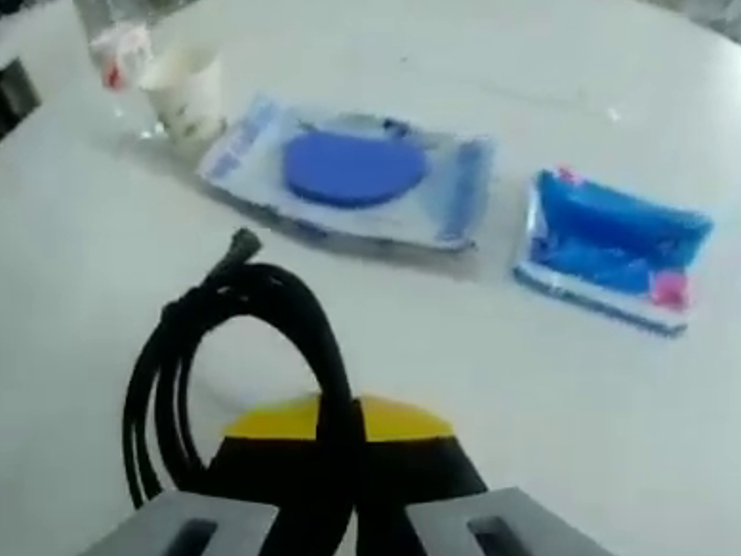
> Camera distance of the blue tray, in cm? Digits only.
27.8
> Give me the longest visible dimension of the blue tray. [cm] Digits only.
10.4
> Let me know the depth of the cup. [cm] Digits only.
28.4
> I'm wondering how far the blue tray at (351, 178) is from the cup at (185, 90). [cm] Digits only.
14.5
